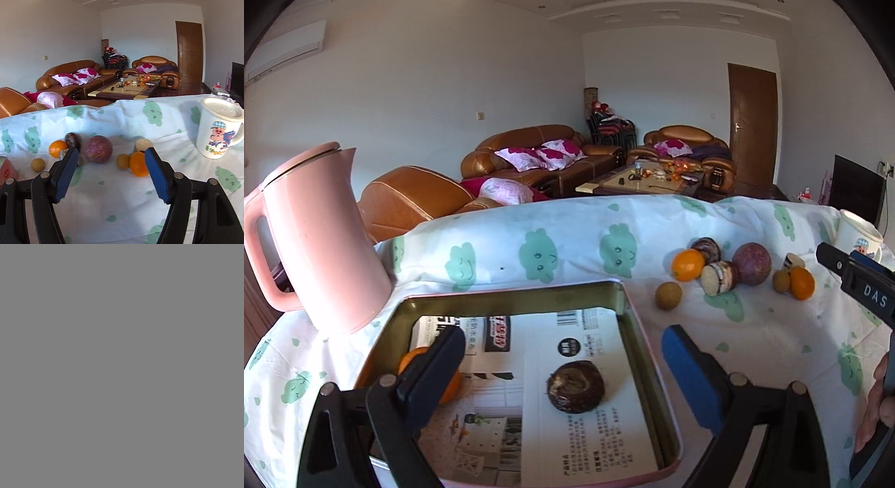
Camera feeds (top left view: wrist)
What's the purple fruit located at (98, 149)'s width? 4.6 centimeters
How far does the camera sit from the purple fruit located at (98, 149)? 19.7 centimeters
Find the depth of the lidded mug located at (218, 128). 15.4 centimeters
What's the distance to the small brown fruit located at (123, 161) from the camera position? 19.7 centimeters
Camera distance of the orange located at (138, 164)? 17.8 centimeters
